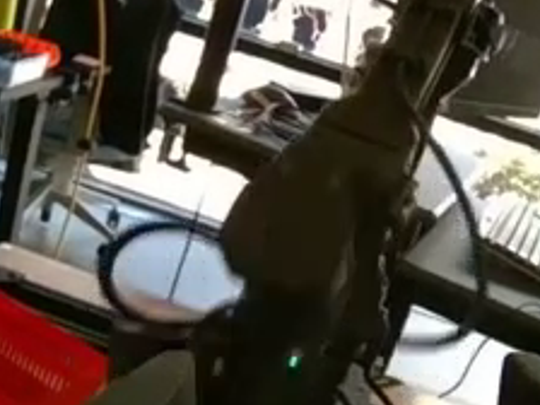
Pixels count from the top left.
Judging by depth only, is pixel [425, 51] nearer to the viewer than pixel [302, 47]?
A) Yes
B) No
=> A)
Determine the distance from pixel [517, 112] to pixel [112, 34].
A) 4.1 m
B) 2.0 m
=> B)
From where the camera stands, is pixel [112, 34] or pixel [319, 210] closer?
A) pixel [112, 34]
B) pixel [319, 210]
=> B)
